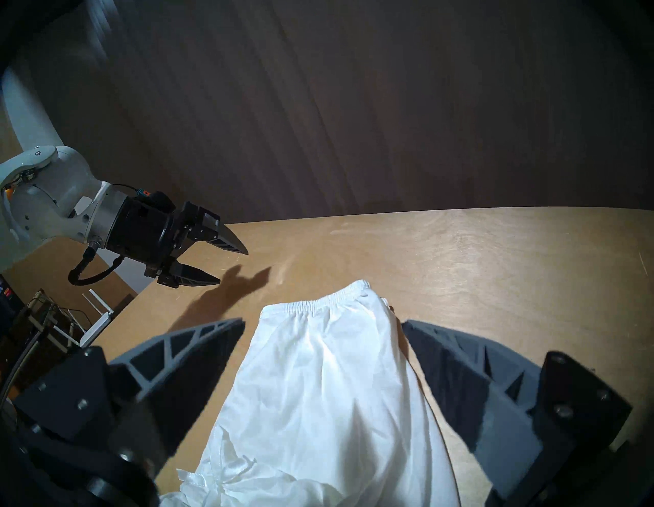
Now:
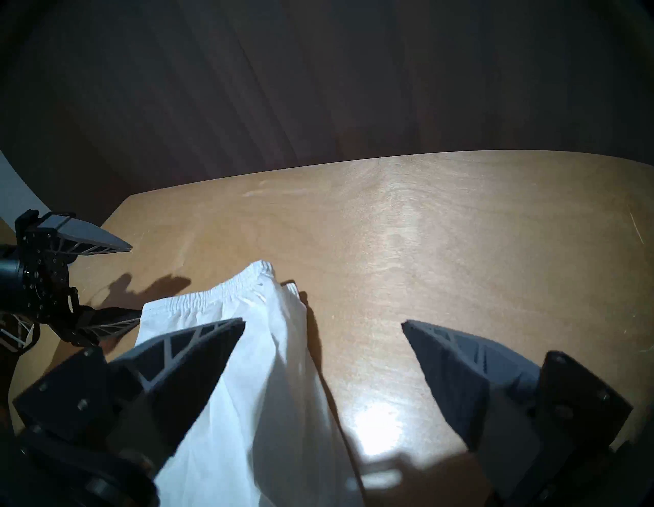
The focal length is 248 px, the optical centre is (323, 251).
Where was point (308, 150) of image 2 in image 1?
[368, 197]
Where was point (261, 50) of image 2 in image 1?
[333, 110]
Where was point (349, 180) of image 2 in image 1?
[421, 226]
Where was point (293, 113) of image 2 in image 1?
[357, 165]
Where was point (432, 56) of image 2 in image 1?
[487, 117]
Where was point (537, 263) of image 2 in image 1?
[566, 289]
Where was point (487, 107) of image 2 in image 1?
[538, 162]
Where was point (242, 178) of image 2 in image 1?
[327, 220]
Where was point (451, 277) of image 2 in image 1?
[504, 298]
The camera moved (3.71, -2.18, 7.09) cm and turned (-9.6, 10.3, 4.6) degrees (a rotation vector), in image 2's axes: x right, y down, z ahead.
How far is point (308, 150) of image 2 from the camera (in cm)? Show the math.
In image 1: (368, 197)
Lens distortion: small
With the camera's turn undone = (368, 197) rotated by (9.6, -10.3, -4.6) degrees = (318, 151)
Disparity in x = 318 - 308 = 10 px
Pixels from centre = 318 - 323 = -5 px
Depth = (focal length · move right - pixels from centre · move ahead) / disparity = (248 · 3.71 - (-5) · 7.09) / 10 = (920.08 - (-35.45)) / 10 = 955.53 / 10 = 95.6 cm
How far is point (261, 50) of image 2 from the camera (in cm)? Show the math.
In image 1: (333, 110)
Lens distortion: too large to triangulate
Depth ≈ 69.6 cm
